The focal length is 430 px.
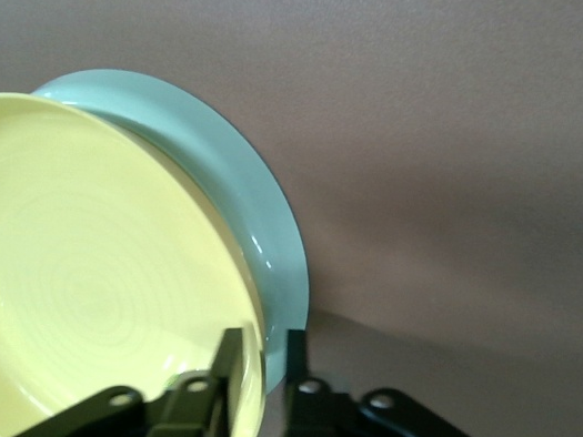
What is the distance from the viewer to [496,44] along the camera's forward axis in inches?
5.31

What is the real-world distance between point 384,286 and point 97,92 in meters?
0.146

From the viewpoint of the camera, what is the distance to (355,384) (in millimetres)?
192

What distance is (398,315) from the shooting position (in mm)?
176

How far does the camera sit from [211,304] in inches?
6.90

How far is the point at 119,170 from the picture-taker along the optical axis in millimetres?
167

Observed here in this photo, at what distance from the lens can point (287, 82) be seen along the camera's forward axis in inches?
6.30

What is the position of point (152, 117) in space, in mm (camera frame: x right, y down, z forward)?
(-57, -42, 175)

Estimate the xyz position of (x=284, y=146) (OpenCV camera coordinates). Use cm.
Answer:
(-0.3, -2.8, 16.8)

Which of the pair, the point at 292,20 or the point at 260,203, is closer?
the point at 292,20

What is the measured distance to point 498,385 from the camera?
172 mm

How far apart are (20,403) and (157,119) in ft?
0.524

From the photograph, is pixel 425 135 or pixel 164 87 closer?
pixel 425 135

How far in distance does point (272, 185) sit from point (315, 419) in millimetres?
92

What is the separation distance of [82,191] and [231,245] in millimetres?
70

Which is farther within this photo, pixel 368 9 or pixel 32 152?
pixel 32 152

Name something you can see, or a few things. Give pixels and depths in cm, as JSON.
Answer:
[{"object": "yellow plate", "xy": [81, 276], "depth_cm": 19.4}, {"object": "green plate", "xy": [235, 176], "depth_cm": 17.3}]

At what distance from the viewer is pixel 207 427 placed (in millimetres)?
104
